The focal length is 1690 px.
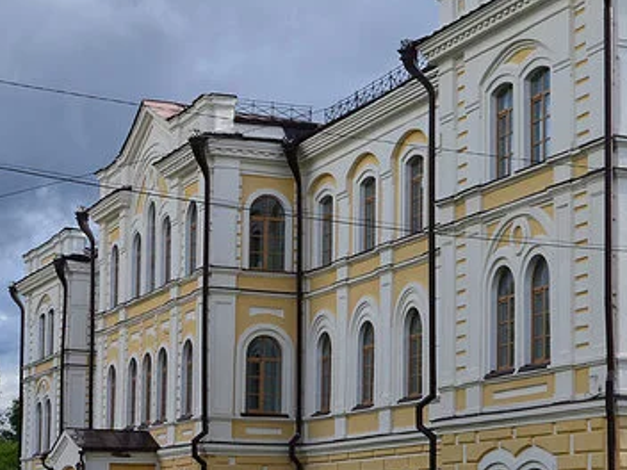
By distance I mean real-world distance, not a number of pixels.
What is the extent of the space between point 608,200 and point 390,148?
10671mm

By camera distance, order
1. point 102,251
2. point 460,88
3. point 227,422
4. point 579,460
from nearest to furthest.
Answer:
point 579,460
point 460,88
point 227,422
point 102,251

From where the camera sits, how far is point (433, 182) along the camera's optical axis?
3265cm

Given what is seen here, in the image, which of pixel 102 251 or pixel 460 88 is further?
pixel 102 251

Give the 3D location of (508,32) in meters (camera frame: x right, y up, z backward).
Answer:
(3.35, 3.47, -29.00)

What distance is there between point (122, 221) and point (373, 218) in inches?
481

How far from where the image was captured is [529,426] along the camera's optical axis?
89.5ft

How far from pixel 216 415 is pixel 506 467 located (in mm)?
12671

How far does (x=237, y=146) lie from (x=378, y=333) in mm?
6671

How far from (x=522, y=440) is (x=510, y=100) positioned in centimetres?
594

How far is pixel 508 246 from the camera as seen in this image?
94.0 ft

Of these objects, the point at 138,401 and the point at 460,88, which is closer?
the point at 460,88

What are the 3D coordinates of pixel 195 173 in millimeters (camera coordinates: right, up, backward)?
(-2859, 1482, -41249)

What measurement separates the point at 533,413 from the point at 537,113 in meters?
5.11

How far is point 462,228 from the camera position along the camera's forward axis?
30.0m

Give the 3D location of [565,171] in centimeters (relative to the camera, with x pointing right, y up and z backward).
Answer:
(402, 101, -2680)

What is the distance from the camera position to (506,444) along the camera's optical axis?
1101 inches

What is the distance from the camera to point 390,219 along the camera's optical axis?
35.6 metres

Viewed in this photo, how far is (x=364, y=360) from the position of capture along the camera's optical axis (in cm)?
3699

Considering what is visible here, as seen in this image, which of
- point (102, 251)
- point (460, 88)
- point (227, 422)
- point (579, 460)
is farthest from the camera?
point (102, 251)

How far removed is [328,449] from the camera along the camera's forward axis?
37.7 metres

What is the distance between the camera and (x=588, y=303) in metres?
25.9
